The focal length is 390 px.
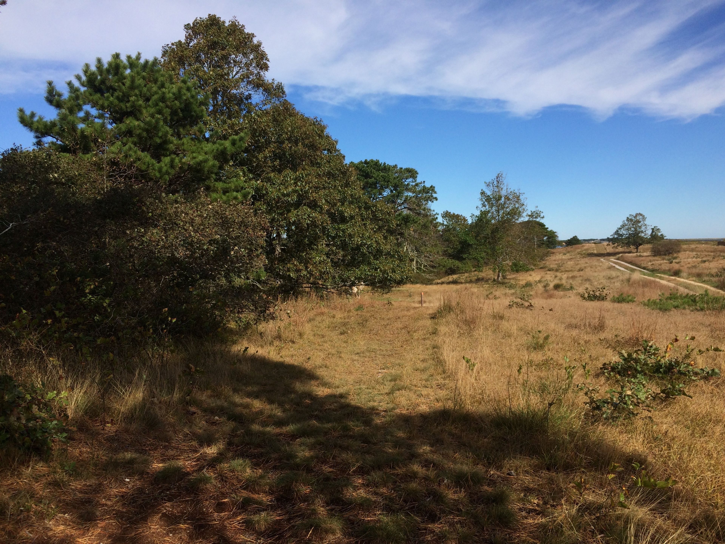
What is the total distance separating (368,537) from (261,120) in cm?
1339

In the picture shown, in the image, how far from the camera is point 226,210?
752 centimetres

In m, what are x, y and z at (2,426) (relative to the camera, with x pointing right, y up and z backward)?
(-2.53, -1.08, -2.72)

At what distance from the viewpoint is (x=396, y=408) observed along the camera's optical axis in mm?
5242

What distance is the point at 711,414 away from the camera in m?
4.54

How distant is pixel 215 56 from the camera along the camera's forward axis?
14680mm

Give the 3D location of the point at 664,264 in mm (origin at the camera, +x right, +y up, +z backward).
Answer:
(31627, 782, -40562)

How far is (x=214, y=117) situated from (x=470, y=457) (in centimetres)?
1460

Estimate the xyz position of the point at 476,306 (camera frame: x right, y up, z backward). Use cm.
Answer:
(361, -111, -1230)

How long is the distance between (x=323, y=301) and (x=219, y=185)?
20.2ft

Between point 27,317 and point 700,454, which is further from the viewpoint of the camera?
point 27,317

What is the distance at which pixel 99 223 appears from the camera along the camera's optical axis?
589 centimetres

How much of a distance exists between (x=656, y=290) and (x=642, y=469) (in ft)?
73.3

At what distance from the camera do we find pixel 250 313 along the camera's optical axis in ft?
27.3

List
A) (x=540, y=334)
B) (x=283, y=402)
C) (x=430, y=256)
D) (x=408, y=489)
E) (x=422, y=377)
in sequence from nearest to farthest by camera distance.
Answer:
(x=408, y=489) < (x=283, y=402) < (x=422, y=377) < (x=540, y=334) < (x=430, y=256)

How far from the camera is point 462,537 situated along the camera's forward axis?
8.45 ft

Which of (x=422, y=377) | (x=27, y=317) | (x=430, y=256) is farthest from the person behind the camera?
(x=430, y=256)

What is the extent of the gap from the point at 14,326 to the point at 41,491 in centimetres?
252

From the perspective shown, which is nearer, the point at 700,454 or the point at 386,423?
the point at 700,454

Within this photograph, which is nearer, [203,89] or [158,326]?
[158,326]

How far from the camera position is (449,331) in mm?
9734

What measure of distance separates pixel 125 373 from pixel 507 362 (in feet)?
19.4

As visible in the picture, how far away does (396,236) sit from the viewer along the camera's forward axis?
1050 inches
